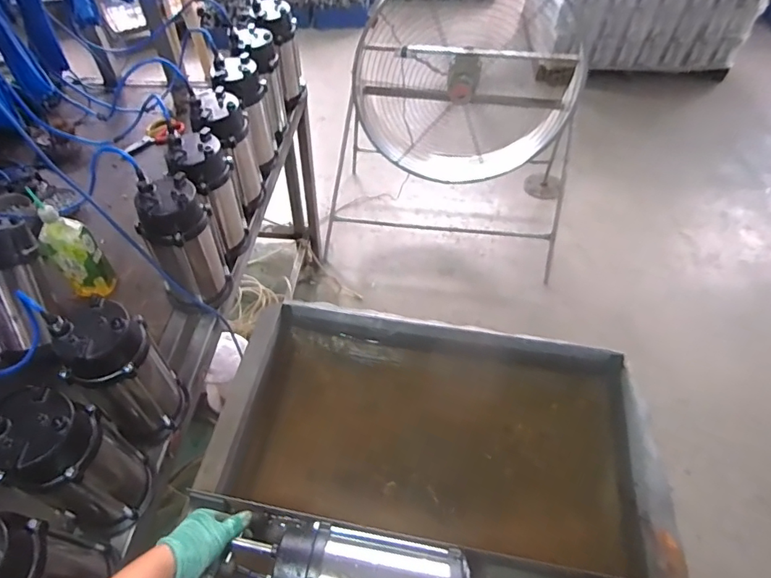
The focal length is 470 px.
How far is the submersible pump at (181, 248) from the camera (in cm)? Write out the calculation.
Opposite edges: (166, 175), (210, 305)
True size ≈ 27.9 cm
Size in the image = √((210 − 166)² + (305 − 175)²) = 137 px
Depth = focal length × true size ÷ size in the image = 470 × 27.9 ÷ 137 = 95.7 cm
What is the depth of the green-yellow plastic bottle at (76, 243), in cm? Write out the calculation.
Opposite edges: (27, 188), (110, 296)
True size ≈ 28.9 cm
Size in the image = √((110 − 27)² + (296 − 188)²) = 136 px
Depth = focal length × true size ÷ size in the image = 470 × 28.9 ÷ 136 = 99.9 cm
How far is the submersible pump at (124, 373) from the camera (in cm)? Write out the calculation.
Opposite edges: (76, 301), (160, 441)
True size ≈ 26.7 cm
Size in the image = √((160 − 76)² + (441 − 301)²) = 163 px
Depth = focal length × true size ÷ size in the image = 470 × 26.7 ÷ 163 = 77.0 cm
